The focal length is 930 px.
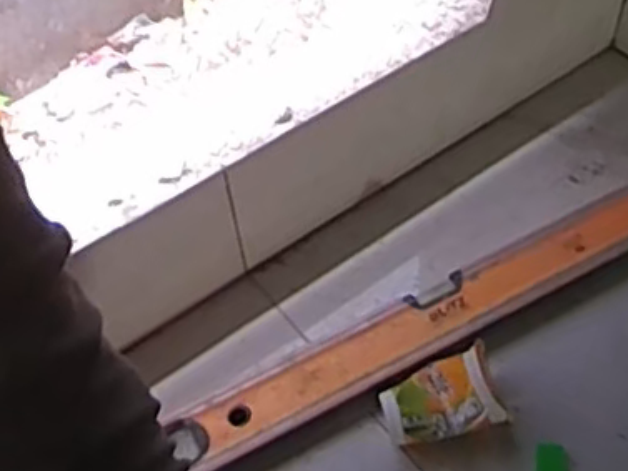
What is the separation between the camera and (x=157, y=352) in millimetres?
786

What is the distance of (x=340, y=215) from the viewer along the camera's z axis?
86.6 cm

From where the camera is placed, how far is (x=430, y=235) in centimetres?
84.0

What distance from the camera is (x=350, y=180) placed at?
2.817ft

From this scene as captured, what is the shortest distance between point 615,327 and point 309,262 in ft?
0.903

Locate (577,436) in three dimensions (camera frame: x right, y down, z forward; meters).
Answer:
(0.208, 0.160, 0.718)

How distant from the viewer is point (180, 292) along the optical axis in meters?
0.797

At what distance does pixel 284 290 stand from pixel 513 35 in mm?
322

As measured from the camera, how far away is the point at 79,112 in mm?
2276

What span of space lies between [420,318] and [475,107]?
0.785ft

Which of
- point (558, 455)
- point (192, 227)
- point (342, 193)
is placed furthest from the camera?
point (342, 193)

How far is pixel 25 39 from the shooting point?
7.225 ft

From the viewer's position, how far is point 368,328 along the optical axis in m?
0.781

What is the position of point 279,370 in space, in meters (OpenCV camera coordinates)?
(-0.028, 0.110, 0.764)

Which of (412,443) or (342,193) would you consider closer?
(412,443)

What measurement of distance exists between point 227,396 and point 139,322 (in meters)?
0.095

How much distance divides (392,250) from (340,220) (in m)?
0.059

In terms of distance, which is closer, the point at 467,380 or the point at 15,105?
the point at 467,380

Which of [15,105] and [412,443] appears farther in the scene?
[15,105]

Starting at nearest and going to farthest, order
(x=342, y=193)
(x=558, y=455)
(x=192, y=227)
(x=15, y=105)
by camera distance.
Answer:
(x=558, y=455), (x=192, y=227), (x=342, y=193), (x=15, y=105)

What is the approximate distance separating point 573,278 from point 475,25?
23.6cm

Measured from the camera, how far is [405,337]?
0.767 m

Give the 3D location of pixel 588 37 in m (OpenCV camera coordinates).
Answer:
(0.282, -0.204, 0.938)
